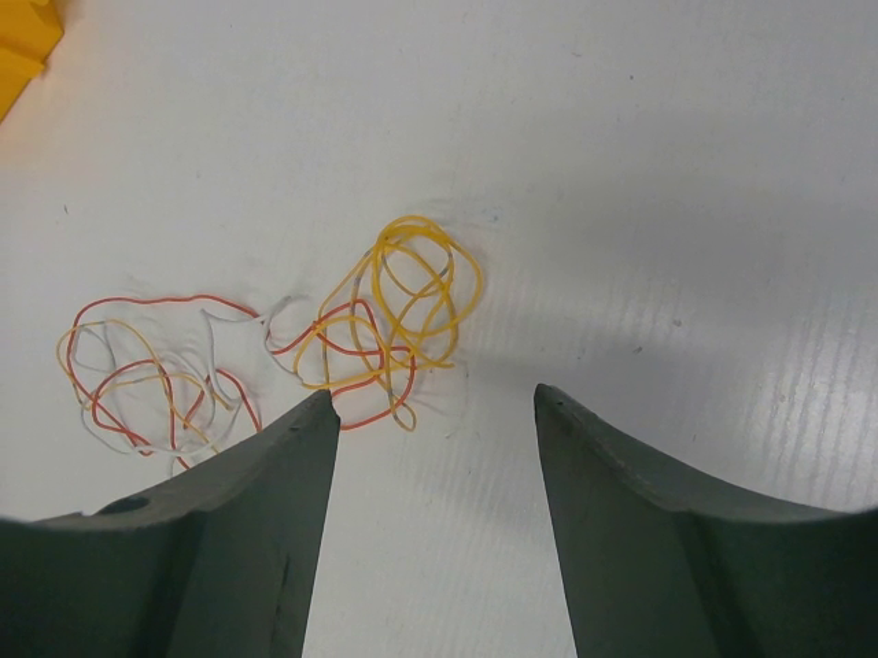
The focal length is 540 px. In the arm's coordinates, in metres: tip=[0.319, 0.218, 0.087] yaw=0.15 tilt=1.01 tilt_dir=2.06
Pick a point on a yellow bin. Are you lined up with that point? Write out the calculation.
Yellow bin: pixel (32, 30)
Spot straight below the gripper: (524, 386)
Gap right in the image ≈ -0.328 m
Gap up in the image ≈ 0.231 m
Image right, in the arm's axes = (cos(yaw), sin(yaw)) = (cos(0.15), sin(0.15)) = (0.989, 0.149)
Image up, in the arm's axes = (-sin(yaw), cos(yaw)) = (-0.149, 0.989)
Move = gap right × image right + gap up × image up = -0.328 × (0.989, 0.149) + 0.231 × (-0.149, 0.989) = (-0.359, 0.180) m
Target = tip + move = (0.319, 0.218) + (-0.359, 0.180) = (-0.040, 0.398) m
Distance to move = √((-0.359)² + 0.180²) = 0.402 m
Lined up (within 0.02 m)? 0.402 ≥ 0.02, so no
